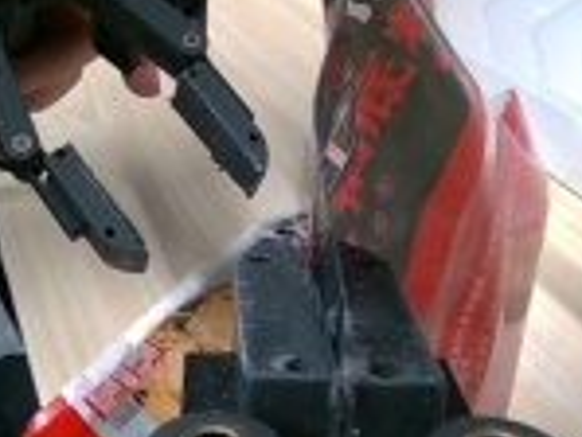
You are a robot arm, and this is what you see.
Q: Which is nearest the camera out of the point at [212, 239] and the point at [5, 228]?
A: The point at [212, 239]
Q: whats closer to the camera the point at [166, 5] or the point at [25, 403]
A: The point at [166, 5]
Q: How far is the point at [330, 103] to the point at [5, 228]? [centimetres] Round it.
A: 33cm
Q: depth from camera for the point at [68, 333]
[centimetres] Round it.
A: 32cm
